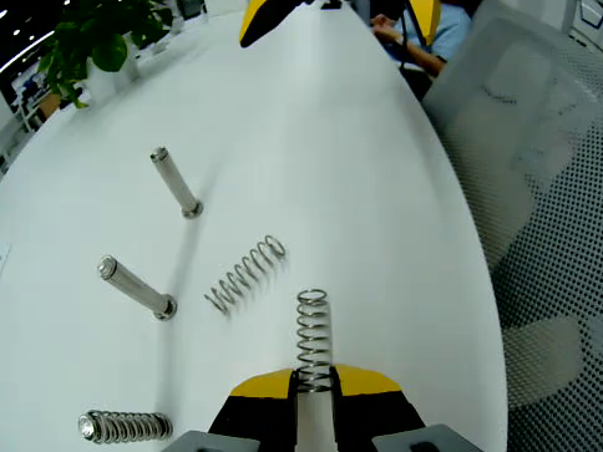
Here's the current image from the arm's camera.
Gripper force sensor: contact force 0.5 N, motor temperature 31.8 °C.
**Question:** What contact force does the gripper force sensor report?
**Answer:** The reported contact force is 0.5 N.

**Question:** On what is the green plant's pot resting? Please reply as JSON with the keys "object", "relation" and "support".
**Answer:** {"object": "plant pot", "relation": "on", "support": "white table"}

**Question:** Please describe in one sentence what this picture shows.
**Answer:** A gripper with yellow and black fingers is positioned at a coiled metal spring, with further springs and metal pins nearby and a mesh chair to the right.

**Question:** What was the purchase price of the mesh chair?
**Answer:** The price of the chair cannot be determined from the photo.

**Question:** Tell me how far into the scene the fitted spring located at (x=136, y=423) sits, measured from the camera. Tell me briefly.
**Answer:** Around 81 millimetres.

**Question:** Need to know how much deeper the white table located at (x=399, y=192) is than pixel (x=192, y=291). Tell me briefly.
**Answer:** 29 millimetres more distance.

